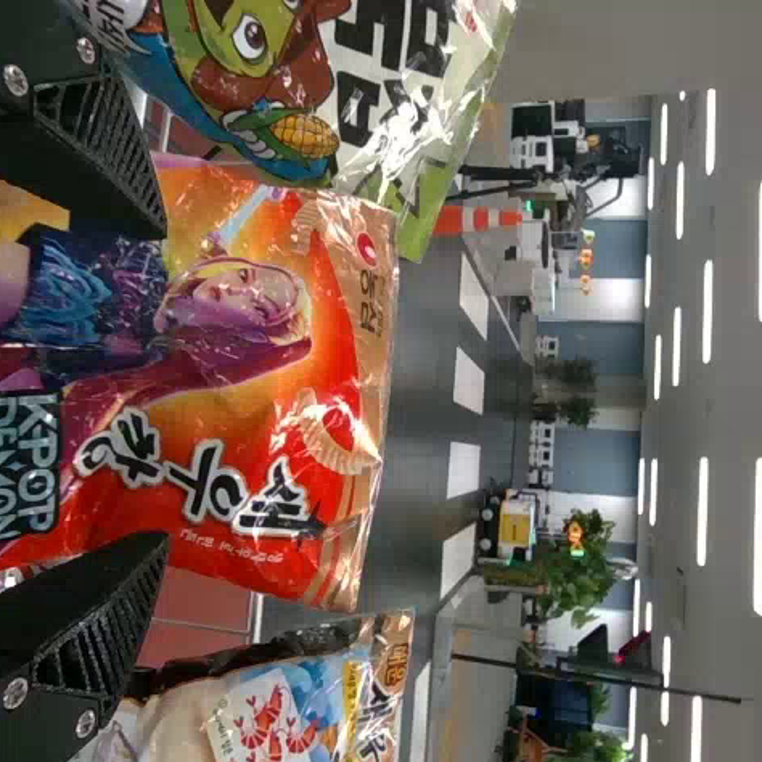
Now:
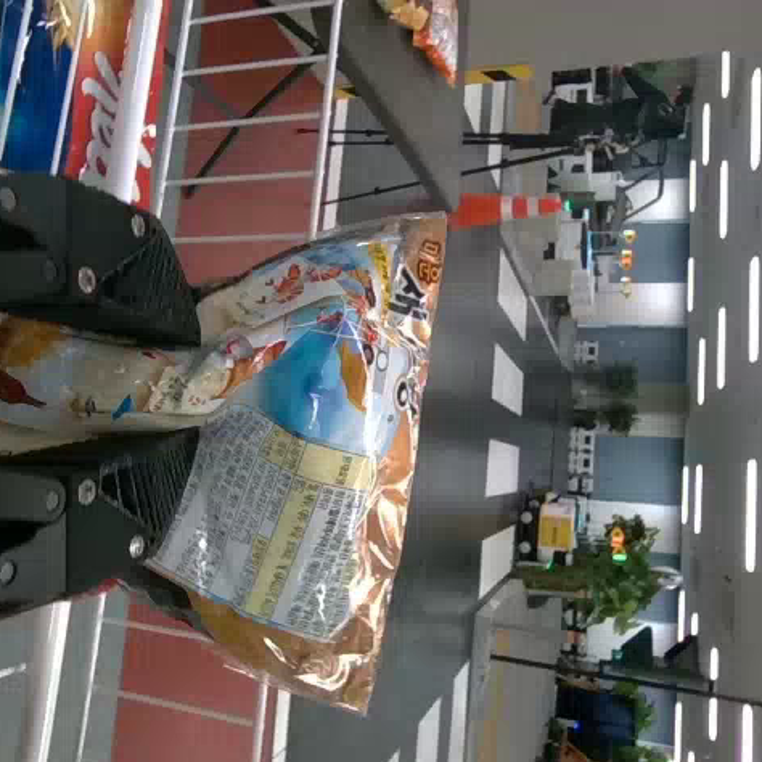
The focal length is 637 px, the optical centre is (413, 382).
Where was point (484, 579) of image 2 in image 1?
[445, 579]
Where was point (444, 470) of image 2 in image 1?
[406, 471]
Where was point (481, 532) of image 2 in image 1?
[442, 533]
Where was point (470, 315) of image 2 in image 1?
[432, 318]
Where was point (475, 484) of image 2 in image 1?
[436, 485]
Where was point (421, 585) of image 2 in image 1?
[384, 591]
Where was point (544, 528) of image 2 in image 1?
[504, 525]
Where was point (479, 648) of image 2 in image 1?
[441, 648]
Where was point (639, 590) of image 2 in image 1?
[595, 584]
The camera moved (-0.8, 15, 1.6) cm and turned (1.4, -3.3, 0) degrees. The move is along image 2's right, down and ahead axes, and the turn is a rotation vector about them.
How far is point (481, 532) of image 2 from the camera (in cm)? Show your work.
Same point in image 1: (442, 533)
Lens distortion: small
With the camera's turn undone = (442, 533) rotated by (-1.4, 3.3, 0) degrees = (479, 550)
Parallax in y = 550 - 532 = 18 px
Pixels from centre = 550 - 382 = 168 px
Depth = (focal length × move down - pixels from centre × move ahead) / parallax = (637 × 15 - 168 × 1.6) / 18 = (9555 - 268.8) / 18 = 9286.2 / 18 = 515.9 cm
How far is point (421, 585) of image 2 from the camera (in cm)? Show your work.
Same point in image 1: (384, 591)
Lens distortion: small
With the camera's turn undone = (384, 591) rotated by (-1.4, 3.3, 0) degrees = (421, 608)
Parallax in y = 608 - 585 = 23 px
Pixels from centre = 608 - 382 = 226 px
Depth = (focal length × move down - pixels from centre × move ahead) / parallax = (637 × 15 - 226 × 1.6) / 23 = (9555 - 361.6) / 23 = 9193.4 / 23 = 399.7 cm
